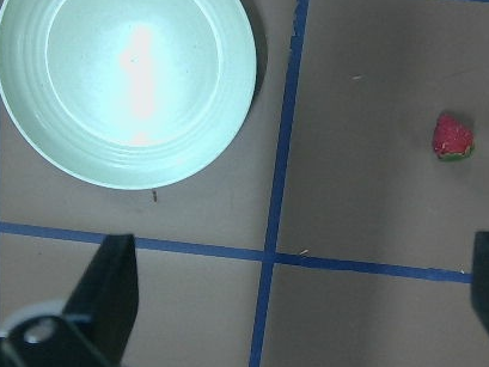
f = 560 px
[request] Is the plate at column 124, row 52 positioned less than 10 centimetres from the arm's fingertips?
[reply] no
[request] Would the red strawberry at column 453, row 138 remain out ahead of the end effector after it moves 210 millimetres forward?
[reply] yes
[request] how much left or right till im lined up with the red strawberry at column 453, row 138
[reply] Probably 0.128 metres to the right.
